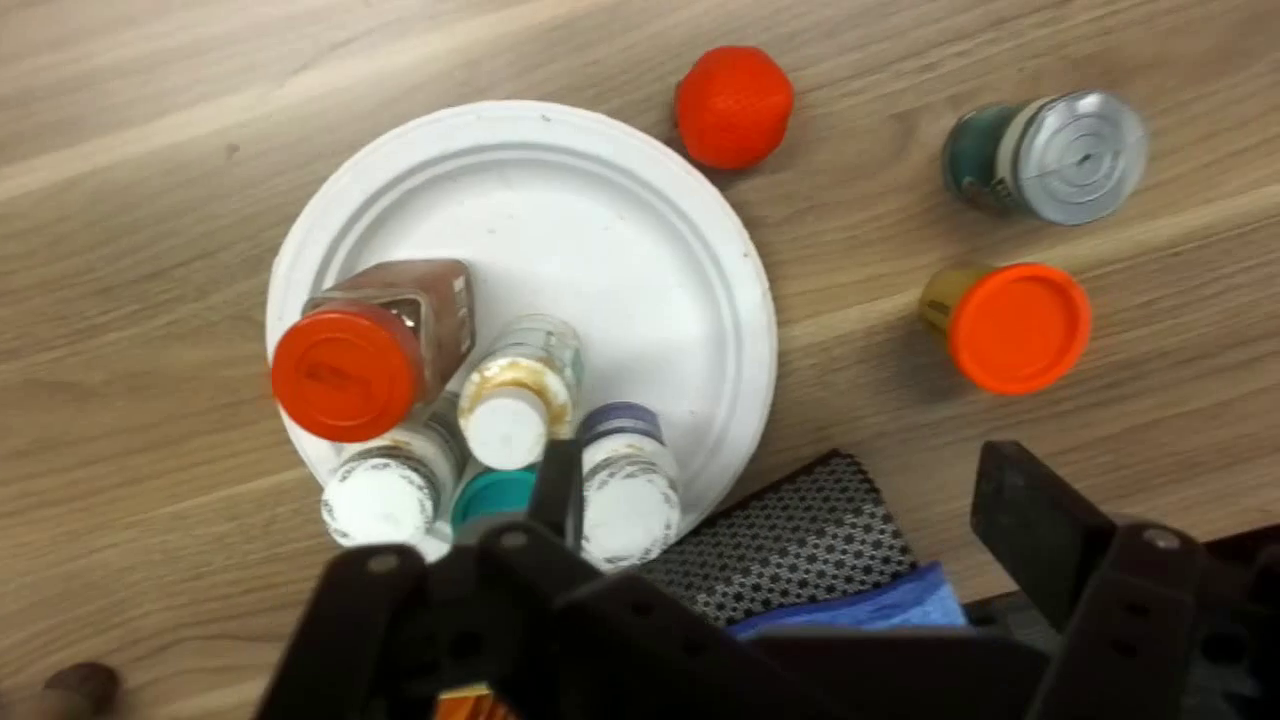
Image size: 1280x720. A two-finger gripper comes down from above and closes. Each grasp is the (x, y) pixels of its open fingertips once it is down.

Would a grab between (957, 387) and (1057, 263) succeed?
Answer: Yes

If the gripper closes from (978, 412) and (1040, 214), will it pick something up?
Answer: No

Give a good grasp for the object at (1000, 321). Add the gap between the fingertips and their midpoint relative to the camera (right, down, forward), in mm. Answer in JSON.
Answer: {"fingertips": [[962, 234], [986, 394]], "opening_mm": 71, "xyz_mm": [139, -20, 307]}

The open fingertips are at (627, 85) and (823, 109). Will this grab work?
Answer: Yes

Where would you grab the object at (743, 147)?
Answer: [[702, 23], [745, 193]]

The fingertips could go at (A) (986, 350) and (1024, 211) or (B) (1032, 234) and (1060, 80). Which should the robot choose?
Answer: B

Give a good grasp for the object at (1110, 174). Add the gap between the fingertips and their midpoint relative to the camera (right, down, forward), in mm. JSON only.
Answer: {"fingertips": [[1023, 245], [1058, 67]], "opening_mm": 65, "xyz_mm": [151, -78, 279]}

